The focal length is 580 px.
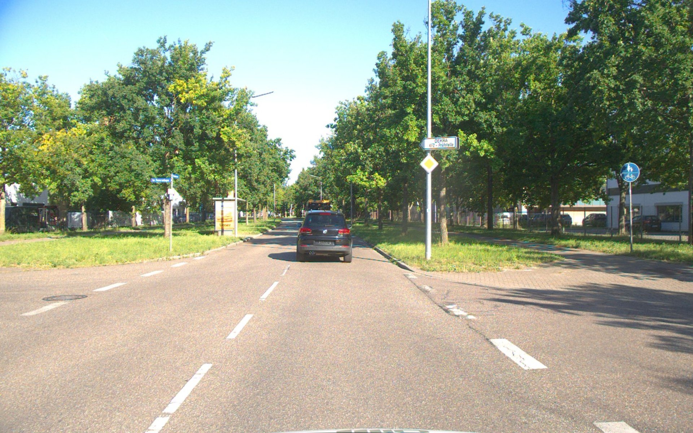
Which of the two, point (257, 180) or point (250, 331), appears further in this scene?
point (257, 180)

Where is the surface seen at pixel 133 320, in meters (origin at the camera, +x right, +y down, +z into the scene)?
(-3.24, 1.52, 8.64)

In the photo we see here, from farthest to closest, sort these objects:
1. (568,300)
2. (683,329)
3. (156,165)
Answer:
1. (156,165)
2. (568,300)
3. (683,329)

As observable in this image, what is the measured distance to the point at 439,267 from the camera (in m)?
17.0

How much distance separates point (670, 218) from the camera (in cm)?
2601

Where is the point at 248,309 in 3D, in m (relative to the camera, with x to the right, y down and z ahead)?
(-1.70, 1.50, 9.54)

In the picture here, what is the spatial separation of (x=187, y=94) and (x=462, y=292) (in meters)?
20.8

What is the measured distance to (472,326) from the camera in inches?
326

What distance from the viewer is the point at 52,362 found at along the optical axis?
6290 millimetres

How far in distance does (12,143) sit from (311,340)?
30881 millimetres

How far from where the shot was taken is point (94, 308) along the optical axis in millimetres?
10041

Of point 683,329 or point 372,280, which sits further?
point 372,280

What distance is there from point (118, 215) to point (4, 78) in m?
29.3

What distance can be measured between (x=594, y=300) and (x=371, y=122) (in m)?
26.1

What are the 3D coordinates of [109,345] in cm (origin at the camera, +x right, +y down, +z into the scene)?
(-292, 153, 704)

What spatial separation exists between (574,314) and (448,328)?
2475 millimetres

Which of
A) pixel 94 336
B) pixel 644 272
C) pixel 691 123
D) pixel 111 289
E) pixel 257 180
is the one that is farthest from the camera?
pixel 257 180

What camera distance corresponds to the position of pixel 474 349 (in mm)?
6747

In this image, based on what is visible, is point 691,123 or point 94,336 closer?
point 94,336

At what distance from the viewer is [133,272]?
1620cm

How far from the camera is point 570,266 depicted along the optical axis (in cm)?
1675

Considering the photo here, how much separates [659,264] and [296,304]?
11.6 meters

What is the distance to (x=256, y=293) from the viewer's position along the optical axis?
11.3 m
